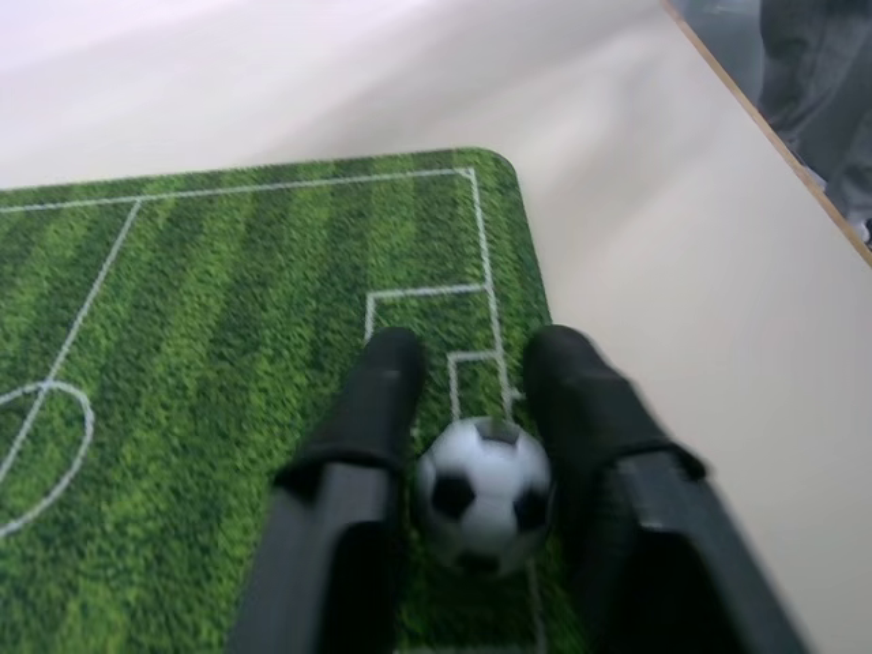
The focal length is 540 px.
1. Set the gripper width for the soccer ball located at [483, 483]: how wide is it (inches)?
It measures about 0.8 inches.
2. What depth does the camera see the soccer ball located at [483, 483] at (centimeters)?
I'd say 7.5 centimeters.
